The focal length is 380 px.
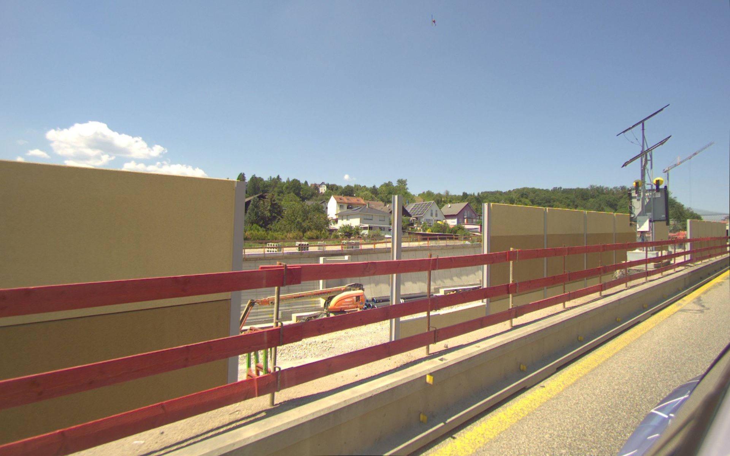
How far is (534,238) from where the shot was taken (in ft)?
55.4

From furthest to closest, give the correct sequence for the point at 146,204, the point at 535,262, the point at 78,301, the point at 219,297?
the point at 219,297 → the point at 535,262 → the point at 146,204 → the point at 78,301

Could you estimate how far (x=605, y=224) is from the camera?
22.7 m

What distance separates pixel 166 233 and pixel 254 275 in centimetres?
2434

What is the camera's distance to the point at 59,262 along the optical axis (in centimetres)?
623

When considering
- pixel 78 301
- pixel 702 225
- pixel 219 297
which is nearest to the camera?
pixel 78 301

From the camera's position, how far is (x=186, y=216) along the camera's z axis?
7.56 metres

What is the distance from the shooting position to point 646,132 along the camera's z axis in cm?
1589

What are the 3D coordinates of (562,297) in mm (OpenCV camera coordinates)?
(9975, 3518, 18633)

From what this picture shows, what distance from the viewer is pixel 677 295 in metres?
7.77

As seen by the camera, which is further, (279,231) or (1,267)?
(279,231)

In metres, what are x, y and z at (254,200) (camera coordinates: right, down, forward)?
(-21.33, -4.44, 76.30)

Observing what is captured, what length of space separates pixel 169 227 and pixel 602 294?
9.25 m

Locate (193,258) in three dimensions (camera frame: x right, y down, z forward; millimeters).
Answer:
(-3357, 690, 7621)

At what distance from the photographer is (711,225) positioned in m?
46.9

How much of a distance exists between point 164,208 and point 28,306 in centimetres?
250

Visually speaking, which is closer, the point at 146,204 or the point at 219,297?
the point at 146,204

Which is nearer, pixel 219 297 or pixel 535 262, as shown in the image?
pixel 535 262

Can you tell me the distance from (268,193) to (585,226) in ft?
218

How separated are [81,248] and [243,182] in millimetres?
3151

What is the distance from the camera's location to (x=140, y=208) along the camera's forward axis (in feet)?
23.0

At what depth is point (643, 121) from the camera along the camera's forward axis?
1585 cm

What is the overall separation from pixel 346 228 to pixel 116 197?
71.8 metres
